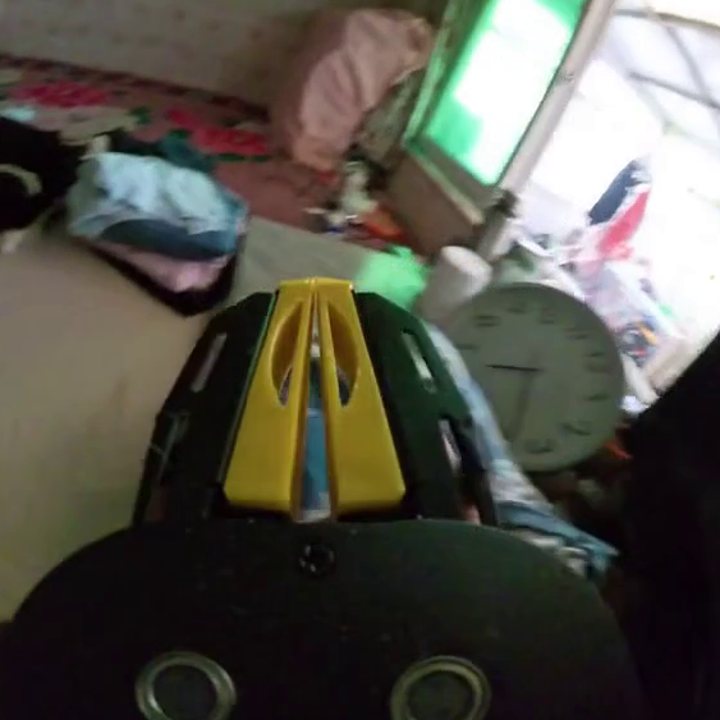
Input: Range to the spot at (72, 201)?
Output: 48.0 centimeters
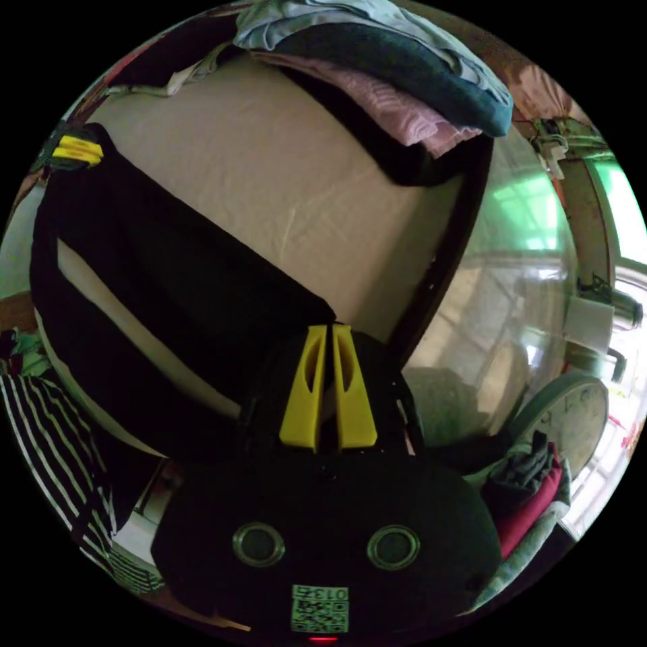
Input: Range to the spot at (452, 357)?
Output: 17.0 centimeters
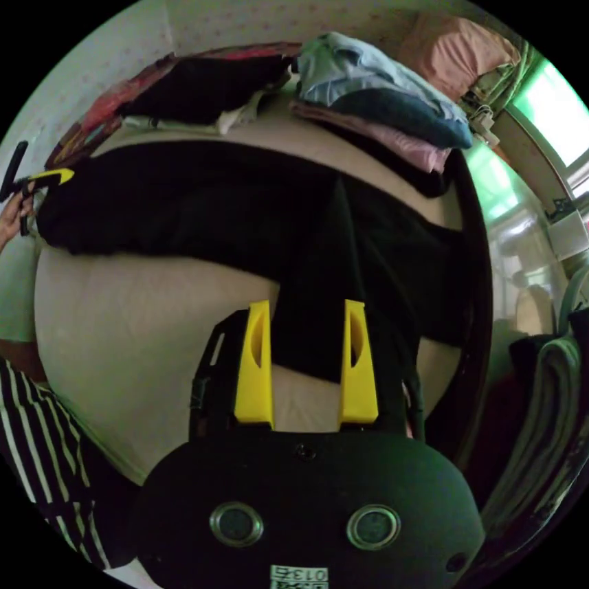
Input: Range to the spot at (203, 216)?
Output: 25.2 centimeters
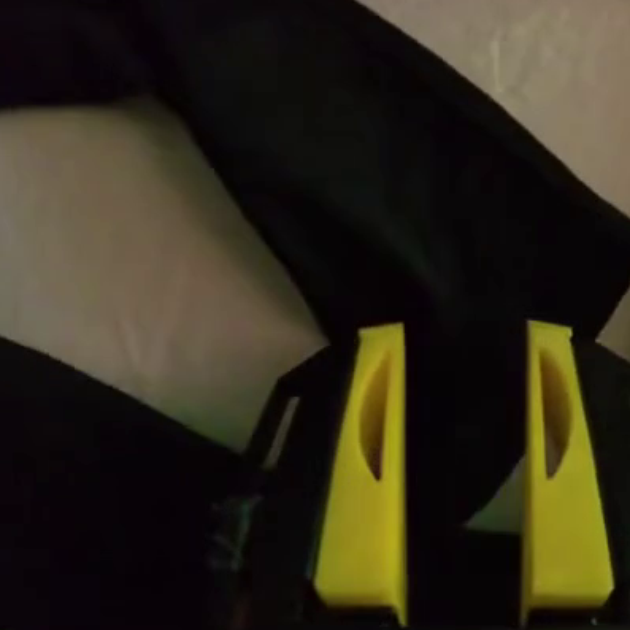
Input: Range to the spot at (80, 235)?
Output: 23.7 centimeters
